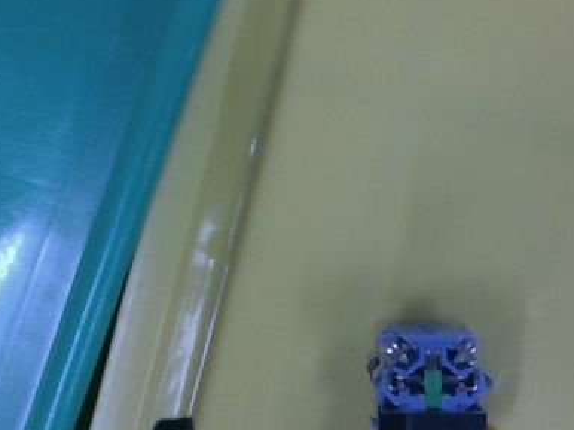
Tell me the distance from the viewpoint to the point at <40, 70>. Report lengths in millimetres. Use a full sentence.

The camera is separated from the point at <40, 70> by 245 mm.

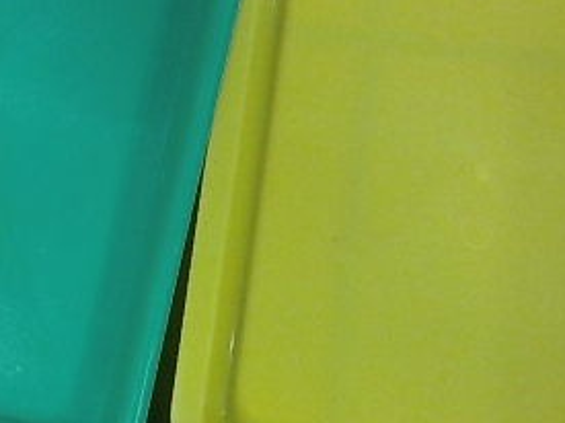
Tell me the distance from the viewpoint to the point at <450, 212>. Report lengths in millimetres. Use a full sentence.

The camera is separated from the point at <450, 212> by 460 mm.

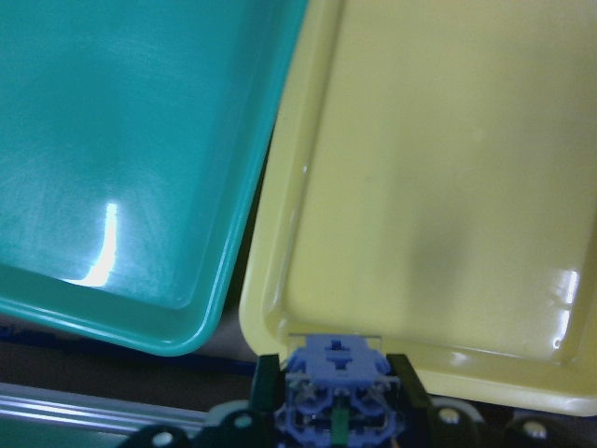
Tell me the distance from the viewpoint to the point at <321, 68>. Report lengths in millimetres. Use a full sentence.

The camera is separated from the point at <321, 68> by 268 mm.

